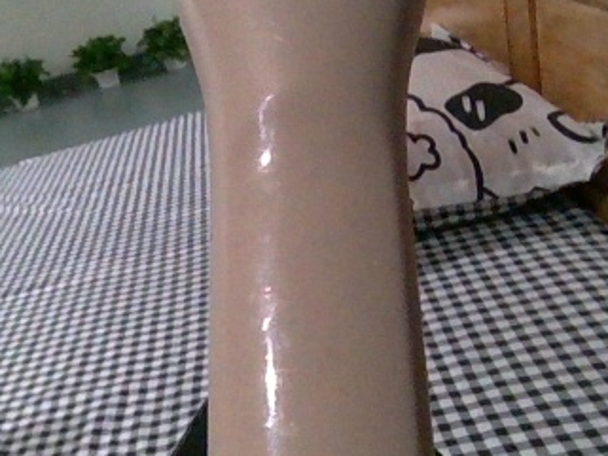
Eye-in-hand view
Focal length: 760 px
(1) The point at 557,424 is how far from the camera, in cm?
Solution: 62.1 cm.
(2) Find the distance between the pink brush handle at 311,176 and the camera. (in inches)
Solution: 3.3 in.
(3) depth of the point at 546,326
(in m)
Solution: 0.740 m.
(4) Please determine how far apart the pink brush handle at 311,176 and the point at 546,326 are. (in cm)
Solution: 70.2 cm.
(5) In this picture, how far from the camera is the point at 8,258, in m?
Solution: 1.174 m.
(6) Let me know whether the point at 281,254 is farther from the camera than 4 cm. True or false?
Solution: True.
